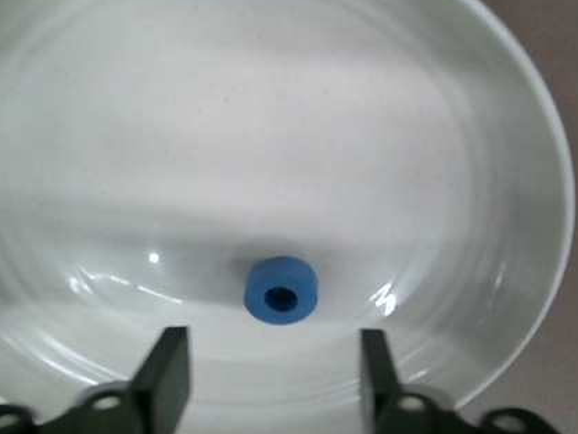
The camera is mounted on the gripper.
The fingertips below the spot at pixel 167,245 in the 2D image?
yes
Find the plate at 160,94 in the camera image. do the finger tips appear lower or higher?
lower
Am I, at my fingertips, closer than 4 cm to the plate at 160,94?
no
